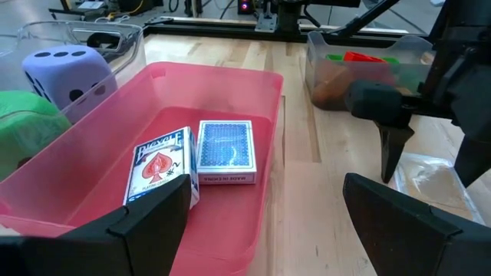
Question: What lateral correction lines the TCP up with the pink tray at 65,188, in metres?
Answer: 0.174 m to the left

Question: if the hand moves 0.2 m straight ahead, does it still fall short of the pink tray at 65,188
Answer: no

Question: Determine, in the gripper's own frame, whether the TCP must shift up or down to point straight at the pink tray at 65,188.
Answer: down

